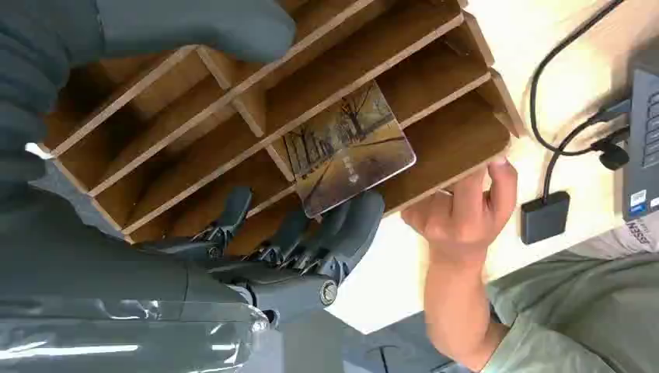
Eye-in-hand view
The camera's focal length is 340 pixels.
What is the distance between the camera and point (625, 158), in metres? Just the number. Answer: 0.332
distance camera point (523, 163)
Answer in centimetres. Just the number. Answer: 35.9
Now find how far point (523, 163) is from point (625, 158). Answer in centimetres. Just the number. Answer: 9.1
